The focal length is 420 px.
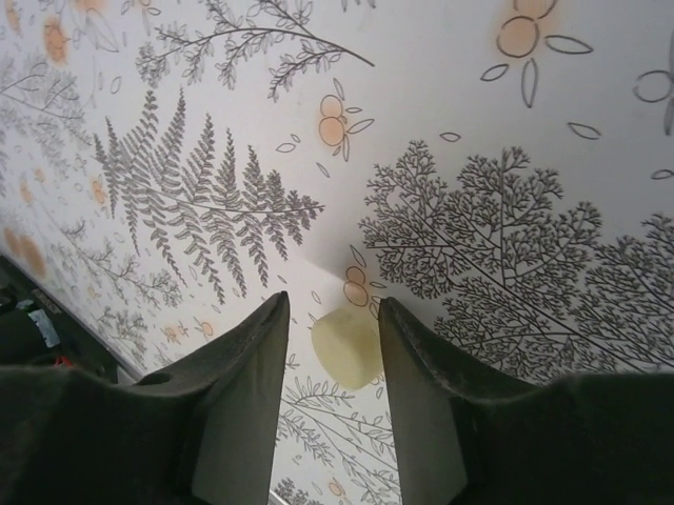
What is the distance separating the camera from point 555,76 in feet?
0.321

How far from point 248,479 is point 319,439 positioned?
12.7 cm

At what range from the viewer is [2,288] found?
1.234 ft

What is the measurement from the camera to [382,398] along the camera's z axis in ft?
0.551

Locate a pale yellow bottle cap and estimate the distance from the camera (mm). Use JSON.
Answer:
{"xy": [348, 345], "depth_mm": 150}

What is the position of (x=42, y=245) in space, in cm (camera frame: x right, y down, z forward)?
(-24.0, -0.4, 33.2)

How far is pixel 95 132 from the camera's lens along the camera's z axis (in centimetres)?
22.7

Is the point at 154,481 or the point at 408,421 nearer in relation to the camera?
the point at 154,481

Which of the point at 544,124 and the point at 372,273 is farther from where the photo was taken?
the point at 372,273

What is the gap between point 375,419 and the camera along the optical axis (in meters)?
0.175

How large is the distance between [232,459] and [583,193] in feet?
0.327

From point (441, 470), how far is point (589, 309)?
2.81 inches

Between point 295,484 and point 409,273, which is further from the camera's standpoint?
point 295,484

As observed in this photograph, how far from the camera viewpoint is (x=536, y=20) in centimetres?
9.6

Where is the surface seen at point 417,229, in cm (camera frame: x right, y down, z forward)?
(2.5, -0.7, 13.3)

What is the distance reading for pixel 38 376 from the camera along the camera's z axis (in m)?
0.034

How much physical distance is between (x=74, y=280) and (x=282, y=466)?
217 mm

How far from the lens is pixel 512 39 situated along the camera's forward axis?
0.329ft
